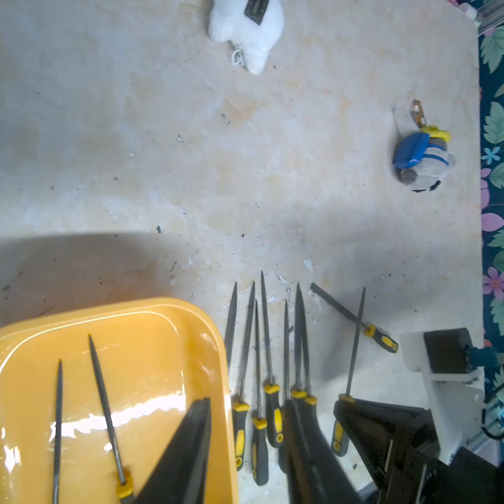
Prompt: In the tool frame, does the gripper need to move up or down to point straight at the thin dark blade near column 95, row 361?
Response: down

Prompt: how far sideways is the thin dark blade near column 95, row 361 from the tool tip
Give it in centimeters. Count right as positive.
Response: -12.9

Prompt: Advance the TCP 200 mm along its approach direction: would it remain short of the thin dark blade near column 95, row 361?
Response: nope

